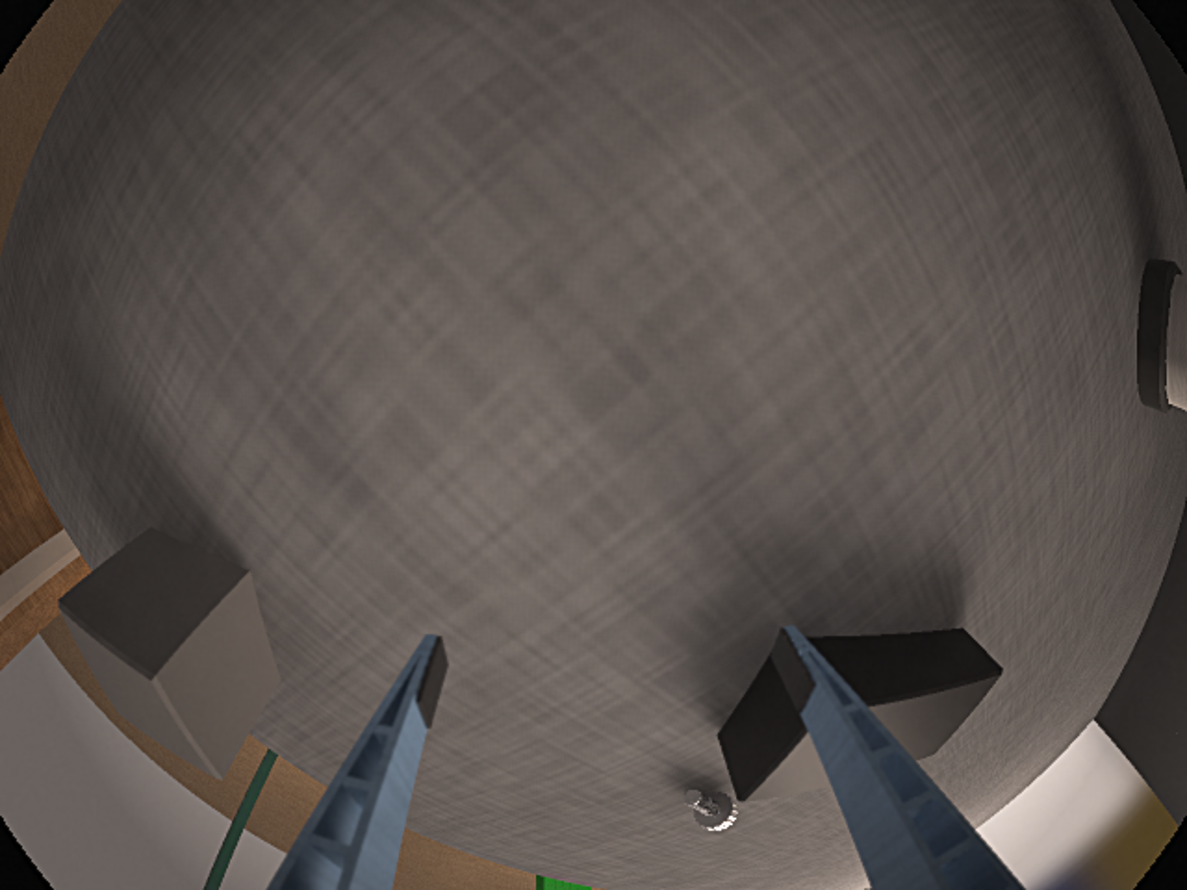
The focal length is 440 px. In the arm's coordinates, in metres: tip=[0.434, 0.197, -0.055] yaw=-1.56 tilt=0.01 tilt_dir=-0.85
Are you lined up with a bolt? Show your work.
Bolt: at (713, 811)
Spot straight below the gripper: (609, 603)
Offset right in the image: about 0.051 m
Offset up in the image: about -0.116 m
Image right, in the arm's axes = (cos(yaw), sin(yaw)) = (cos(-1.56), sin(-1.56)) = (0.011, -1.000)
Image up, in the arm's axes = (-sin(yaw), cos(yaw)) = (1.000, 0.011)
Move = offset right * image right + offset up * image up = 0.051 * (0.011, -1.000) + (-0.116) * (1.000, 0.011) = (-0.115, -0.052) m
Target = tip + move = (0.434, 0.197) + (-0.115, -0.052) = (0.319, 0.145) m
Distance to move = sqrt((-0.115)^2 + (-0.052)^2) = 0.126 m
Lined up (within 0.02 m)? 0.126 >= 0.02, so no
